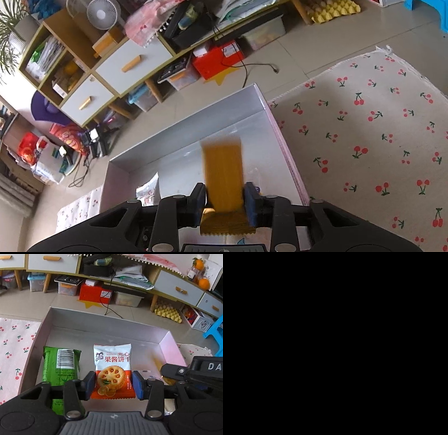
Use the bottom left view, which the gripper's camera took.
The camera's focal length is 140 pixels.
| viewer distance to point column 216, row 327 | 39.0 in |
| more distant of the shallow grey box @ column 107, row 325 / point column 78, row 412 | the shallow grey box @ column 107, row 325 |
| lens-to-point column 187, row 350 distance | 12.8 in |
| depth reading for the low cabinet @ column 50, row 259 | 27.1 in |
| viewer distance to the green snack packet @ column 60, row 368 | 5.8 in |
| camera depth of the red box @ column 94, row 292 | 35.6 in |
